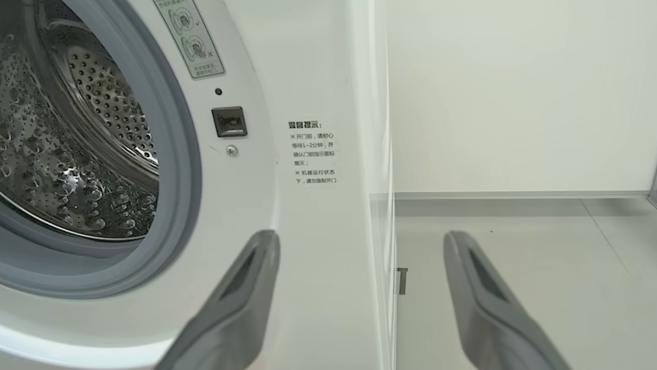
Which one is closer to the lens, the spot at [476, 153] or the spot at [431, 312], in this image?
spot at [431, 312]
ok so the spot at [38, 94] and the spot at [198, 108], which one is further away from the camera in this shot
spot at [38, 94]
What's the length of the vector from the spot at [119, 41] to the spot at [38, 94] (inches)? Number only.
19.9
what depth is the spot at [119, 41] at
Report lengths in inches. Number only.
11.1
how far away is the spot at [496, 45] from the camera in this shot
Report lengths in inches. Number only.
32.0
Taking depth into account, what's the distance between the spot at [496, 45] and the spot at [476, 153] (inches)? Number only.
8.4
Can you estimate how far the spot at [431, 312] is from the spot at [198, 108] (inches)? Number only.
23.0
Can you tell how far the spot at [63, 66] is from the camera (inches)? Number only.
27.7
